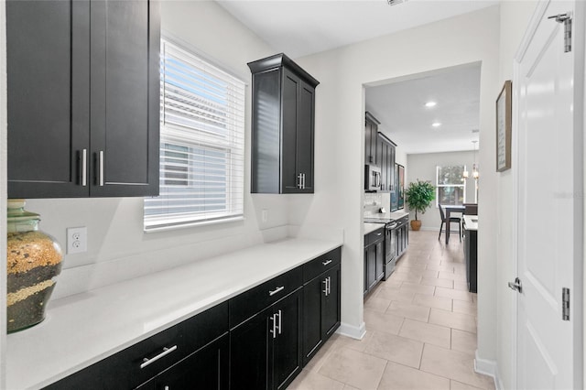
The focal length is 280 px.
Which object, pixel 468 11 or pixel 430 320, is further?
pixel 430 320

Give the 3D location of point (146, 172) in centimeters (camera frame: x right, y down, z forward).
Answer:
(-70, -11, 135)

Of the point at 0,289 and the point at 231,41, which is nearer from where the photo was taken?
the point at 0,289

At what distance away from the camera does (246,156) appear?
257 cm

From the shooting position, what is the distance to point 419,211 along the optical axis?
10.0 metres

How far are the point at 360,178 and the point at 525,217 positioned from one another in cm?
145

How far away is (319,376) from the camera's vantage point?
7.02ft

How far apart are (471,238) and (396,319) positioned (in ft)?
6.10

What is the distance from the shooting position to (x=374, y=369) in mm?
2242

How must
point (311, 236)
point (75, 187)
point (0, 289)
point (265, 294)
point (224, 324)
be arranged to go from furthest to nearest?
point (311, 236), point (265, 294), point (224, 324), point (75, 187), point (0, 289)

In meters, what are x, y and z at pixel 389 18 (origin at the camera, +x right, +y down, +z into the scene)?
(0.80, -1.46, 2.34)

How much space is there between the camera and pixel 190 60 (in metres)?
2.03

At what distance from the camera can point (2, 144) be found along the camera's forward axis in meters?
0.52

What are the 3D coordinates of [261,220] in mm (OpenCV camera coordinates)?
(-307, 244, 2748)

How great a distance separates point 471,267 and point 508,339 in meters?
2.60

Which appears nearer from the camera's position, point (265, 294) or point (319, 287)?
point (265, 294)

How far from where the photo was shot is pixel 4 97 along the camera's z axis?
0.53 meters

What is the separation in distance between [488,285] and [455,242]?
6476 mm

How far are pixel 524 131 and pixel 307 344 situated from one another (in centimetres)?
198

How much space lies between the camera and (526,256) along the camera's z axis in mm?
1367

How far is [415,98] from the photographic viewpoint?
413 cm

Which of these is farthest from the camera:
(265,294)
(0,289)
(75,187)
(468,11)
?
(468,11)

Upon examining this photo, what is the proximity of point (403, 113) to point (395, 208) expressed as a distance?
11.5 ft
